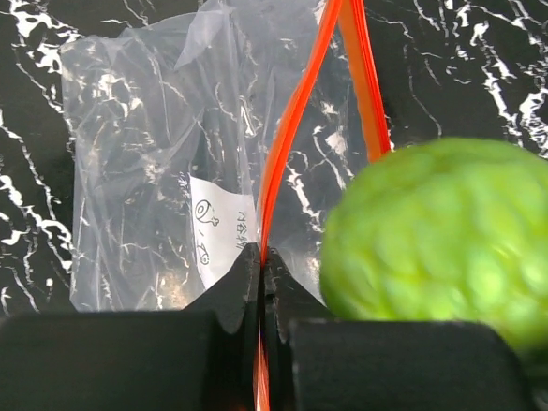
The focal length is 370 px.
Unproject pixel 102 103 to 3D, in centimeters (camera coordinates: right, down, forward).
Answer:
(-14.4, -8.6, 30.3)

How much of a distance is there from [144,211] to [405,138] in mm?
229

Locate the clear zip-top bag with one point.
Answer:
(155,149)

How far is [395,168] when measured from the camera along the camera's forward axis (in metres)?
0.100

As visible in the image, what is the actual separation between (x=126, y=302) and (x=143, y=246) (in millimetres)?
49

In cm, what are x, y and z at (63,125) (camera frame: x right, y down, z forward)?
(-17.7, -6.7, 30.2)

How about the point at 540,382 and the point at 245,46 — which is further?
the point at 245,46

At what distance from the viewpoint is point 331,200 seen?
31.0 centimetres

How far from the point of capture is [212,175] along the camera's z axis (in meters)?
0.306

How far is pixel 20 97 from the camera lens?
0.986ft

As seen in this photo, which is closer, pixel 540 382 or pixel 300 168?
pixel 540 382

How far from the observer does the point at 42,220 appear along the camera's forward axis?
0.300 metres

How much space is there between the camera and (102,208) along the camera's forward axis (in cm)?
30.2

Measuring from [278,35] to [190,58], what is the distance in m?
0.077

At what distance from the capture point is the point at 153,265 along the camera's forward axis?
11.96 inches

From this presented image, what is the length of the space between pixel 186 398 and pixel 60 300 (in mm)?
326

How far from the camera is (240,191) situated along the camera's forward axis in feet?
1.004

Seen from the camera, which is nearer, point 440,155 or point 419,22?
point 440,155
